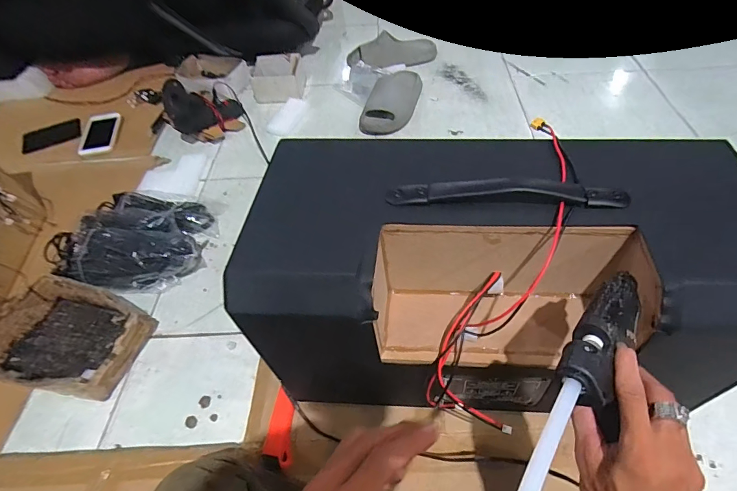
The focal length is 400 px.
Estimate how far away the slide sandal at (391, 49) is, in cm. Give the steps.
Edges: (347, 55), (437, 55)
Physical size ≈ 28.3 cm
Size in the image = 437 - 347 = 90 px
Distance = focal length * physical size / size in the image = 400 * 28.3 / 90 = 125.8 cm
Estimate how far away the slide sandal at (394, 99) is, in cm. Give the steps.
Edges: (403, 70), (378, 135)
Physical size ≈ 19.2 cm
Size in the image = sqrt((403 - 378)^2 + (135 - 70)^2) = 70 px
Distance = focal length * physical size / size in the image = 400 * 19.2 / 70 = 109.7 cm
